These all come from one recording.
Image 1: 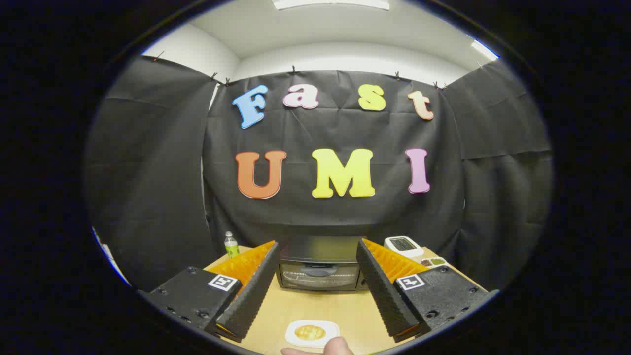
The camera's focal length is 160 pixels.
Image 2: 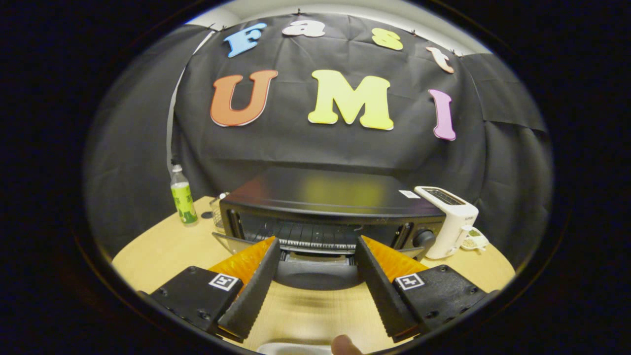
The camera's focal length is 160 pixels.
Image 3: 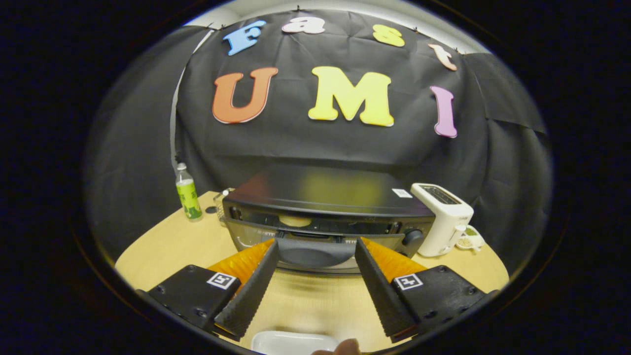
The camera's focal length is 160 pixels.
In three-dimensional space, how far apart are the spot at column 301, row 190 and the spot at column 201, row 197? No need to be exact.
Approximately 55 centimetres.

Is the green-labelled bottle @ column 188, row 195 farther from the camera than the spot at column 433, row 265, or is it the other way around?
The green-labelled bottle @ column 188, row 195.

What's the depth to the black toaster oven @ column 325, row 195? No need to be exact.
Approximately 24 centimetres.

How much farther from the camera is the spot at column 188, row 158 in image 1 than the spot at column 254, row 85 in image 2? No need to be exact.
20 centimetres.

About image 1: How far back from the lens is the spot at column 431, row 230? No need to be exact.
Approximately 84 centimetres.

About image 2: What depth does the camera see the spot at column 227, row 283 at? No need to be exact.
Approximately 6 centimetres.

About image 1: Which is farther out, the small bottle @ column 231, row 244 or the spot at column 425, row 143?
The spot at column 425, row 143.

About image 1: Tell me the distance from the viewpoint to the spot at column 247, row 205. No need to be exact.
Approximately 85 centimetres.

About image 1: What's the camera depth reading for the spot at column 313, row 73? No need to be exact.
Approximately 91 centimetres.

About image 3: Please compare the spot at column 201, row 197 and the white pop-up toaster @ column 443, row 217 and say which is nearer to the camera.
The white pop-up toaster @ column 443, row 217.

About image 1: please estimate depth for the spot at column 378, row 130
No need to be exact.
Approximately 90 centimetres.

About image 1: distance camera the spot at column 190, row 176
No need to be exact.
Approximately 73 centimetres.

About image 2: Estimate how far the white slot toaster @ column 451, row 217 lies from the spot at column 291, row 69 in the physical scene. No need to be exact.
Approximately 80 centimetres.

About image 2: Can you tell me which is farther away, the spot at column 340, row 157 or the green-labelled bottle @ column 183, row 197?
The spot at column 340, row 157.

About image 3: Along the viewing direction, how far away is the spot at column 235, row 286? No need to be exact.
Approximately 6 centimetres.

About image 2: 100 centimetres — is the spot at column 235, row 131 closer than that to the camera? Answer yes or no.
Yes.

